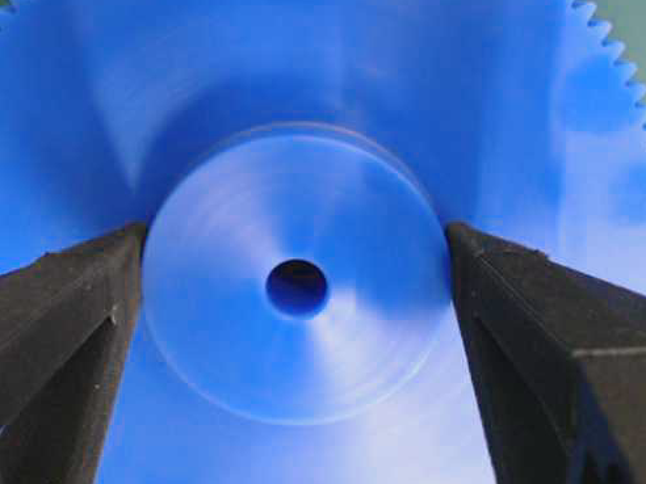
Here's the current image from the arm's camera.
Range to pixel (521, 202)? -> 175 mm.
In the actual world, pixel (40, 434) is how far from pixel (432, 278)? -> 76 mm.
Tell me the distance from the camera to pixel (432, 278). -> 162 mm.
